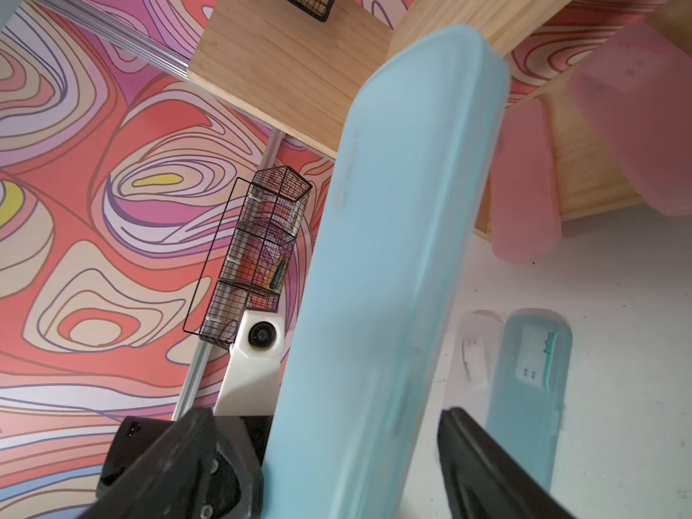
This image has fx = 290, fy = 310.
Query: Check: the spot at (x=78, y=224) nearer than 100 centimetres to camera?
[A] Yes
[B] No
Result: [A] Yes
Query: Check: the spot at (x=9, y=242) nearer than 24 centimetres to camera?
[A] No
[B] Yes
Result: [A] No
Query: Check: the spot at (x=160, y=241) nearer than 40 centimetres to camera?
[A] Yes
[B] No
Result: [B] No
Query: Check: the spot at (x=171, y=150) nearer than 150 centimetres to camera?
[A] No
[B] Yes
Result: [B] Yes
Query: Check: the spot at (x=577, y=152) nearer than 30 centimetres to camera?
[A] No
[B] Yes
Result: [A] No
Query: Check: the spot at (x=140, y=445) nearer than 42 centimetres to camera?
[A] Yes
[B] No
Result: [A] Yes
